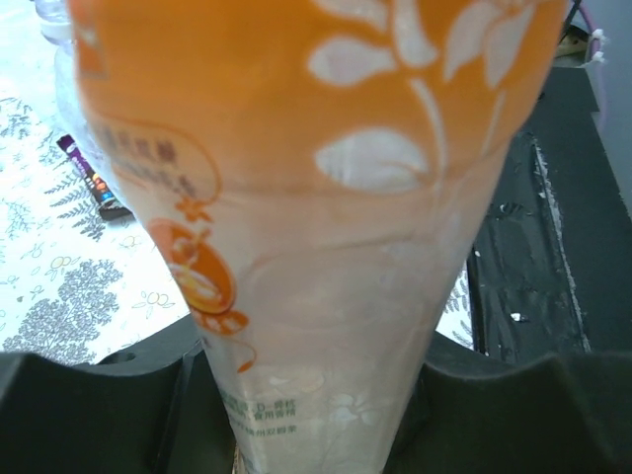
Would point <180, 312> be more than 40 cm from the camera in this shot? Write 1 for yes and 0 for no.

0

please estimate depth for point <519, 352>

around 25.2 cm

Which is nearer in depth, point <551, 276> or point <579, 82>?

point <551, 276>

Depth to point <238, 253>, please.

around 5.0 cm

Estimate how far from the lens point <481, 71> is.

around 4.3 cm

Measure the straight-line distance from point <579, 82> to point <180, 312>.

around 42.6 cm

